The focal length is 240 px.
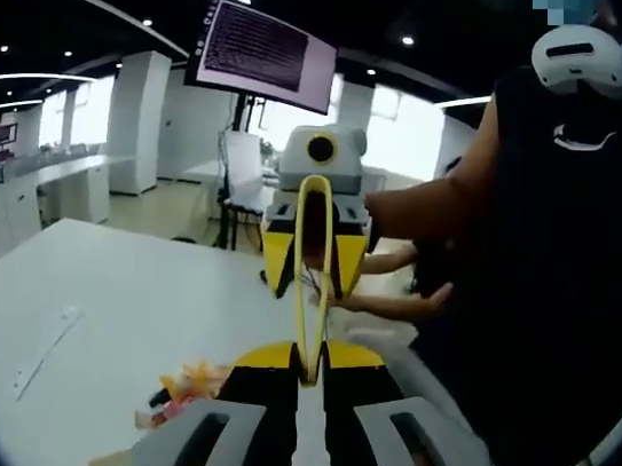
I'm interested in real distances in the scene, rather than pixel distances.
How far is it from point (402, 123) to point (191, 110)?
4179 mm

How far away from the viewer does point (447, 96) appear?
3.797 m

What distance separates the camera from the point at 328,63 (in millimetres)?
860

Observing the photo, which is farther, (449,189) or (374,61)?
(374,61)

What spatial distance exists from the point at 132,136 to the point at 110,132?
604mm

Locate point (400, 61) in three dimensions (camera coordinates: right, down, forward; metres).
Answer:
(1.397, -2.676, 2.883)

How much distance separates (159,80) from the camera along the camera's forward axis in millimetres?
3096

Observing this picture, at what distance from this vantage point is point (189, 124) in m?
4.018

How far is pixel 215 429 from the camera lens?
1.86 inches

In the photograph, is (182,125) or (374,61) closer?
(374,61)

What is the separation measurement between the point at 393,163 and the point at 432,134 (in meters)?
1.117

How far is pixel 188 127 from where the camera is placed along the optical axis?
13.256 ft

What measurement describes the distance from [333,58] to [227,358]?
1150 millimetres

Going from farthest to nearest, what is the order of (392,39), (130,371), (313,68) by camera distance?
(392,39) → (313,68) → (130,371)

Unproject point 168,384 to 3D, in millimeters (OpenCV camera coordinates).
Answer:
(-228, 242, 283)

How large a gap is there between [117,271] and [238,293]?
37.8 cm

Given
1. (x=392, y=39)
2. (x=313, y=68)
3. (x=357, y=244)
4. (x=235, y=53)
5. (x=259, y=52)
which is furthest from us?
(x=392, y=39)

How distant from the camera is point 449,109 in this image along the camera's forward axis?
4.039 metres

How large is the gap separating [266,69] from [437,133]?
15.698 ft

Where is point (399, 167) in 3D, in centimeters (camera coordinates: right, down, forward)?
(177.4, -131.7, 453.3)

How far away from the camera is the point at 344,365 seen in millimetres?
83

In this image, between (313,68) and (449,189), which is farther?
(313,68)

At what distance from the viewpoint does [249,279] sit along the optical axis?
0.659 m
